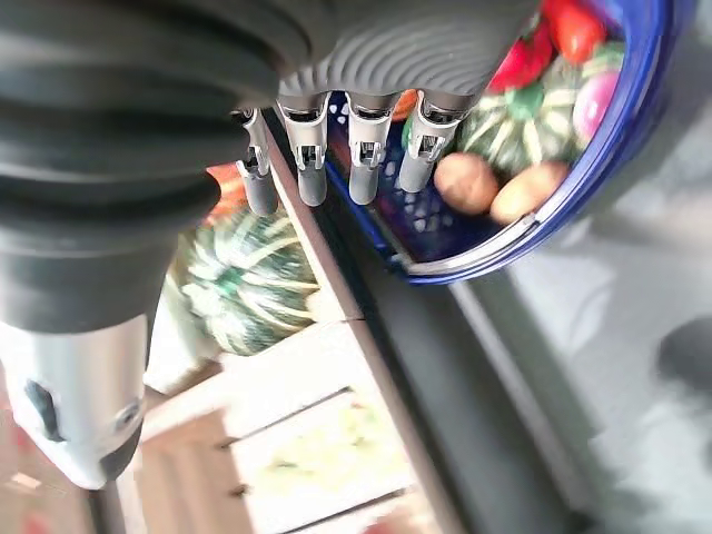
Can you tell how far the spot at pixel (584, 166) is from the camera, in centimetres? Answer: 29.1 cm.
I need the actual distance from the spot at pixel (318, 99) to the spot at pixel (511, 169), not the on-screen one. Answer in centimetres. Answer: 45.6 cm.
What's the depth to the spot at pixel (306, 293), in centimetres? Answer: 45.7 cm.
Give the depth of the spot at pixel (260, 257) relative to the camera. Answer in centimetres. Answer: 46.7 cm.
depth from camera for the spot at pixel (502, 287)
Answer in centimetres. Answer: 76.0 cm.
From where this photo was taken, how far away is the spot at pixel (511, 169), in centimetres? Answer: 49.2 cm.
